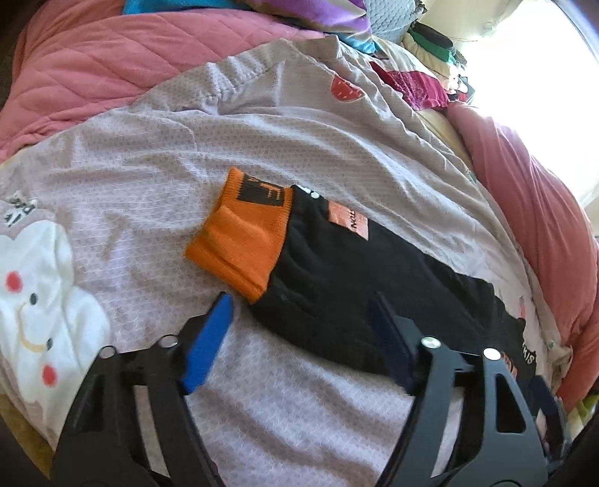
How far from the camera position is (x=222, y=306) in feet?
0.32

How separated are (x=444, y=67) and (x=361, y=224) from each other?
5.788 ft

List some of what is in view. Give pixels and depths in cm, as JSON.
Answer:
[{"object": "pale lilac blanket", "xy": [187, 142], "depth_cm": 15.2}]

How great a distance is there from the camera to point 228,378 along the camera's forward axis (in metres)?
0.10

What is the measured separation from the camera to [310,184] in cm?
19.7

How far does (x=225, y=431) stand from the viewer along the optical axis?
0.08 metres

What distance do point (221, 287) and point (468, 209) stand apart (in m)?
0.39

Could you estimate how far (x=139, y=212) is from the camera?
120 millimetres

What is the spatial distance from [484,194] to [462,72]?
1845 millimetres

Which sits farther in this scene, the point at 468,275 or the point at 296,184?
the point at 468,275

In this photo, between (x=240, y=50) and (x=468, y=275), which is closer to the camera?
(x=240, y=50)

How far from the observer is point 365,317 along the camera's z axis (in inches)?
5.86

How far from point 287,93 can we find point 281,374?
27.9cm

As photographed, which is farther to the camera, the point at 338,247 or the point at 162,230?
the point at 338,247

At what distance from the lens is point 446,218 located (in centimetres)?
26.4

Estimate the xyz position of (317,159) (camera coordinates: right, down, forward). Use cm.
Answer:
(1.7, -7.3, 20.3)

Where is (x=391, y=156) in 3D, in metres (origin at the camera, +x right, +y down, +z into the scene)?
(0.128, -0.114, 0.285)

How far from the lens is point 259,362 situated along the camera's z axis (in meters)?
0.11
